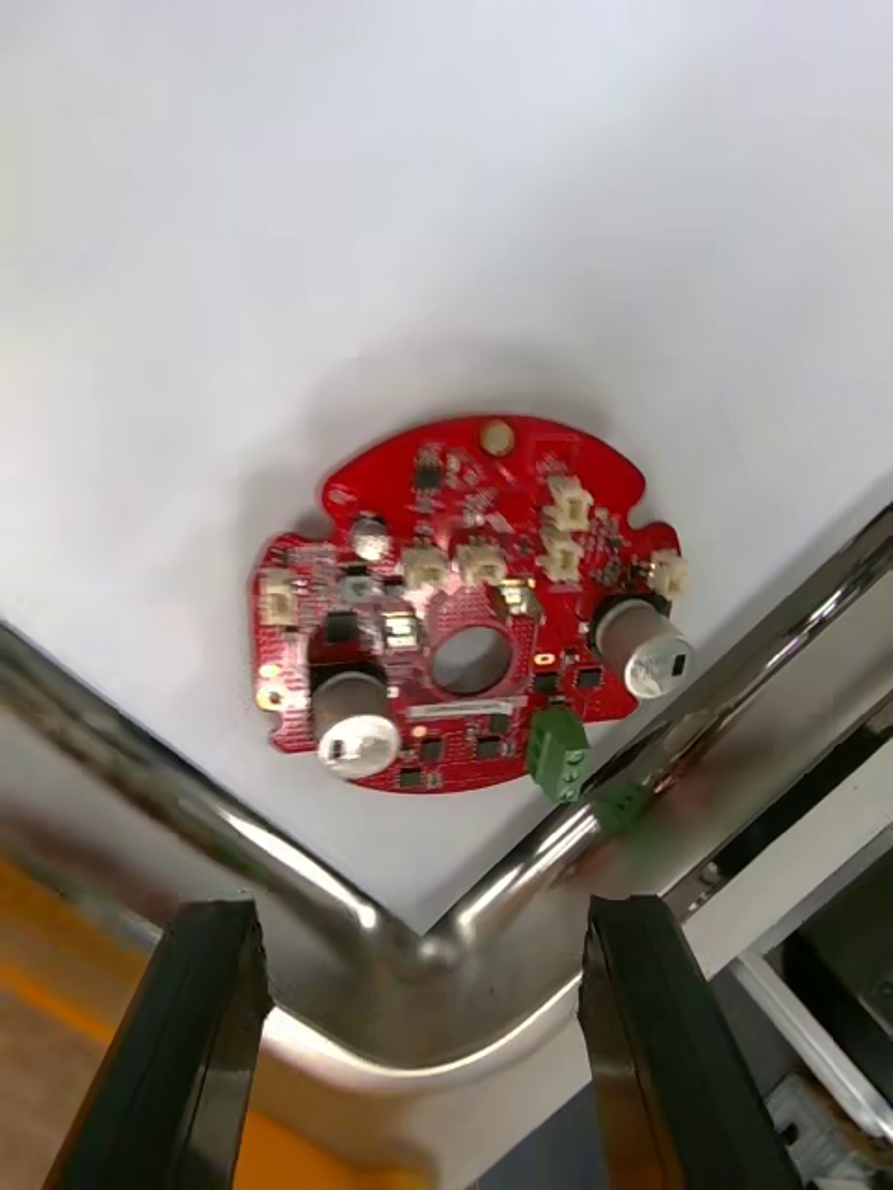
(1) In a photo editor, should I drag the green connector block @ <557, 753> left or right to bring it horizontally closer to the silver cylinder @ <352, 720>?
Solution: left
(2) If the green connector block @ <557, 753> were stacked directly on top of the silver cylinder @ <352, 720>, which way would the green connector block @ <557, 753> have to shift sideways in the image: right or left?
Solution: left
